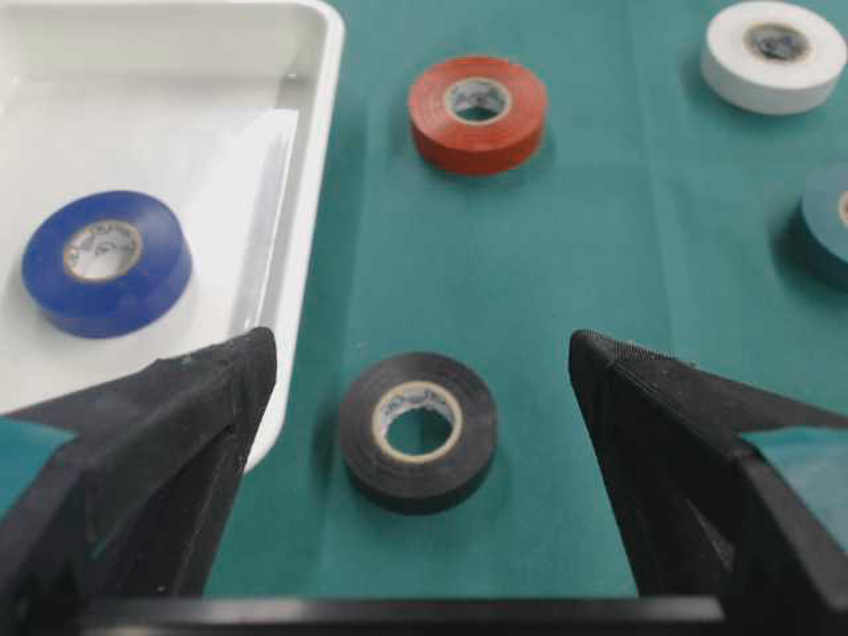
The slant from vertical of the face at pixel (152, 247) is 84°.
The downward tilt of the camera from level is 56°.
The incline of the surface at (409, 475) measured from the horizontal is 0°.
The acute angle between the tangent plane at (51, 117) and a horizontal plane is 1°.
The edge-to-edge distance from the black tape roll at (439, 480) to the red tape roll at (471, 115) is 12.3 centimeters.
